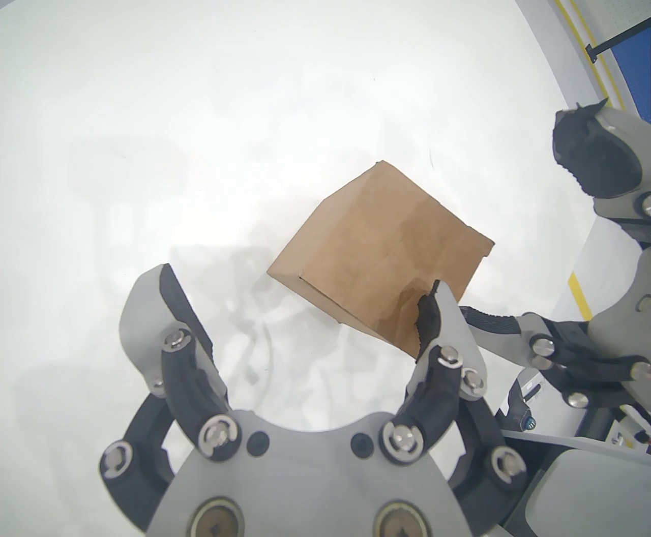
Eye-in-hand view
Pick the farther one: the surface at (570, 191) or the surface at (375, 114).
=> The surface at (570, 191).
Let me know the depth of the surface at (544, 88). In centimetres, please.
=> 33.6 centimetres.
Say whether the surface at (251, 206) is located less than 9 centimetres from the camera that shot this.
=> Nope.
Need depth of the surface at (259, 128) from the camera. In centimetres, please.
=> 18.5 centimetres.
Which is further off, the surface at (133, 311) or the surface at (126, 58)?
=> The surface at (126, 58).
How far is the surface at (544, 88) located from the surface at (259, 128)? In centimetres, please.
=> 46.2 centimetres.
